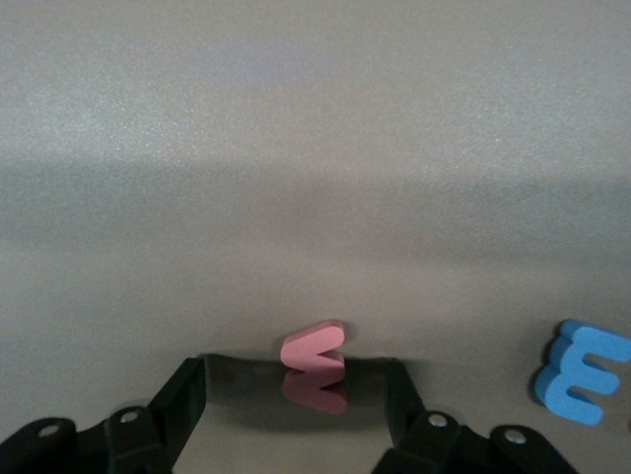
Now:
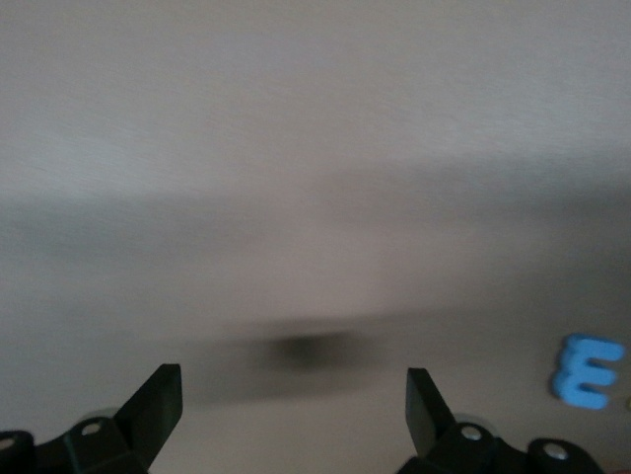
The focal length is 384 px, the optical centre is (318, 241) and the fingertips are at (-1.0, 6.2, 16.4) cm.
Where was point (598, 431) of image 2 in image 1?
[590, 456]
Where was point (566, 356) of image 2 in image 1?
[558, 347]
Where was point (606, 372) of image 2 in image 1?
[606, 376]
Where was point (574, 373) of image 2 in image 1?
[565, 372]
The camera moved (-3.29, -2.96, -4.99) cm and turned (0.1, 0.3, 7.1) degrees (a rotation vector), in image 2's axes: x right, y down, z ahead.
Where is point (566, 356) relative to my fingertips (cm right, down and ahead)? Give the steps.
In image 1: (558, 347)
Lens distortion: small
With the camera's turn undone = (558, 347) rotated by (-0.1, -0.3, -7.1) degrees = (567, 317)
Parallax in y = 317 − 356 = -39 px
Pixels from centre = 317 − 241 = 76 px
Depth = (focal length × move down − pixels from centre × move ahead) ÷ parallax = (384 × (-2.96) − 76 × (-4.99)) ÷ (-39) = (-1136.64 − (-379.24)) ÷ (-39) = -757.4 ÷ (-39) = 19.4 cm
Right of the camera ≈ 12.7 cm
Down from the camera ≈ 5.9 cm
From the fingertips = (right, down, depth) − fingertips = (12.7, 5.9, 19.4) − (-1.0, 6.2, 16.4) = (13.7, -0.3, 3.0) cm
Between the fingers? no
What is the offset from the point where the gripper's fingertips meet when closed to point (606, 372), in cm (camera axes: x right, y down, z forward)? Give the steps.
In image 1: (606, 376)
Lens distortion: small
With the camera's turn undone = (606, 376) rotated by (-0.1, -0.3, -7.1) degrees = (617, 340)
Parallax in y = 340 − 372 = -32 px
Pixels from centre = 340 − 241 = 99 px
Depth = (focal length × move down − pixels from centre × move ahead) ÷ parallax = (384 × (-2.96) − 99 × (-4.99)) ÷ (-32) = (-1136.64 − (-494.01)) ÷ (-32) = -642.63 ÷ (-32) = 20.1 cm
Right of the camera ≈ 15.3 cm
Down from the camera ≈ 7.0 cm
From the fingertips = (right, down, depth) − fingertips = (15.3, 7.0, 20.1) − (-1.0, 6.2, 16.4) = (16.3, 0.8, 3.7) cm
Between the fingers? no
